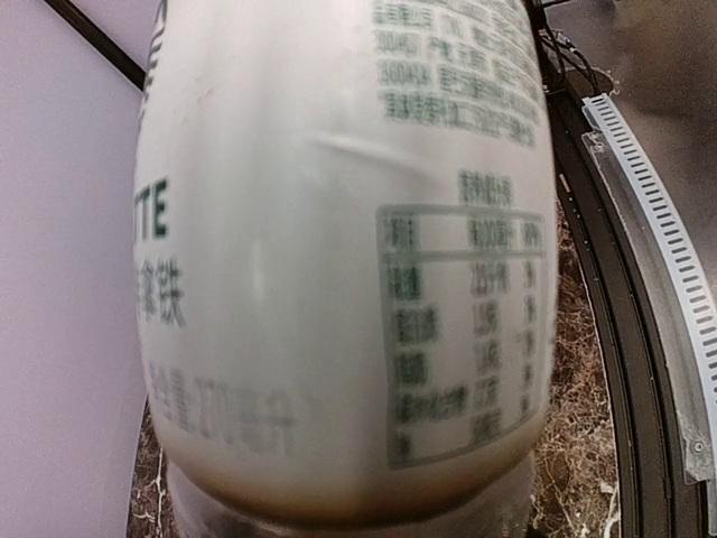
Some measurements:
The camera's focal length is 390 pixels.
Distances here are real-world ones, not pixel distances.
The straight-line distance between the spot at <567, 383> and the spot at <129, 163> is 87.0 cm.
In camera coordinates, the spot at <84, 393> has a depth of 53.2 cm.
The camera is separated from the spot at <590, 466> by 24.9 cm.
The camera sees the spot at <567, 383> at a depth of 29.7 cm.
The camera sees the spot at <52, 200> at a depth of 55.2 cm.
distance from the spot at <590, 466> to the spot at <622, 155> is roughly 34.3 cm
